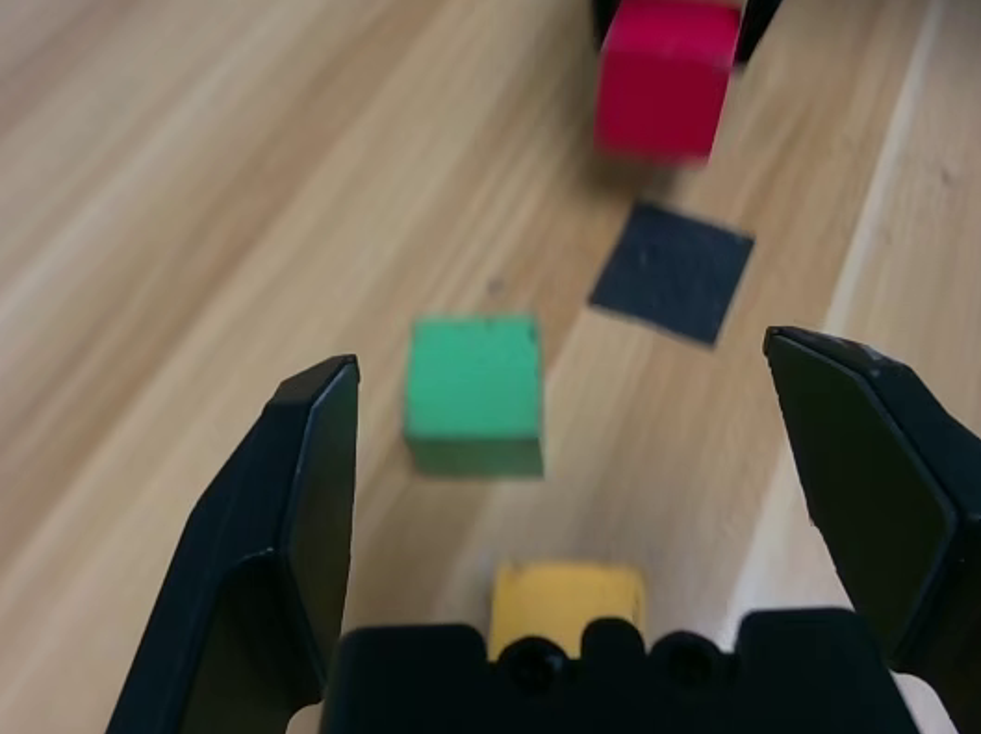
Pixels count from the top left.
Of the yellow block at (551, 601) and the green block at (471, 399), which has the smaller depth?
the yellow block
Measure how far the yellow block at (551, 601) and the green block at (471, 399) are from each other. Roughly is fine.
roughly 6 cm
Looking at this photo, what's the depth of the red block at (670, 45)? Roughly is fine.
roughly 23 cm
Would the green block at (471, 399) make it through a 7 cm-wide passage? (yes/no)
yes
